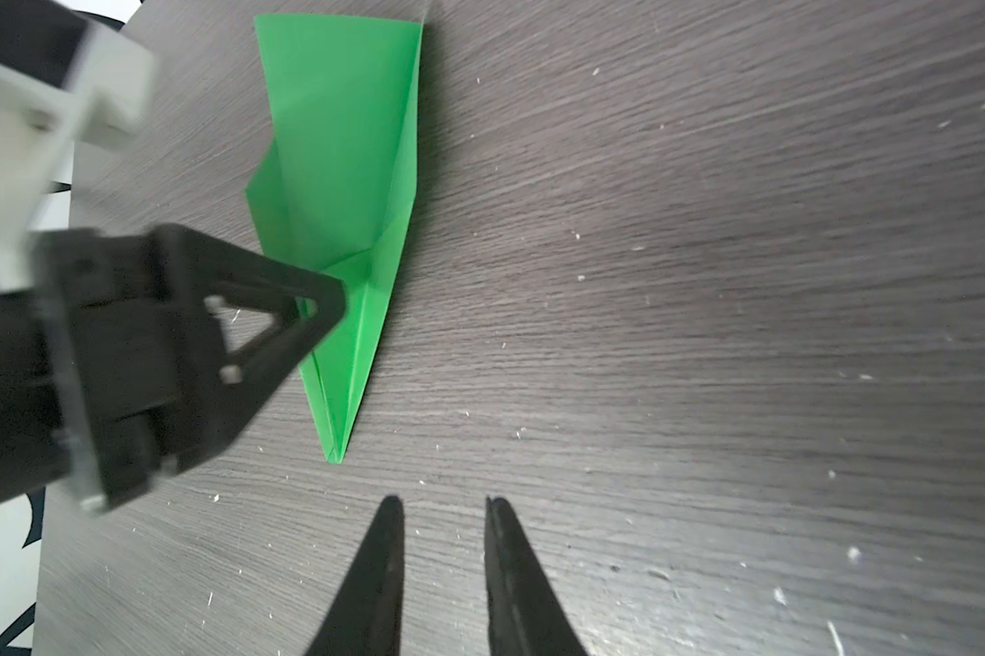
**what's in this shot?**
A folded green paper shape on a dark wood-grain surface speckled with pale bits, with a blurry black and white mechanism at the left and two dark gripper tips at the bottom.

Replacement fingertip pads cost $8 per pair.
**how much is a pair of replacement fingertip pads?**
A pair costs $8.

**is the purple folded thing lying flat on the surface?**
It's green, not purple.

**aligned with the paper plane at column 347, row 170 within 0.02 m? Write 1 for yes and 0 for no.**
0

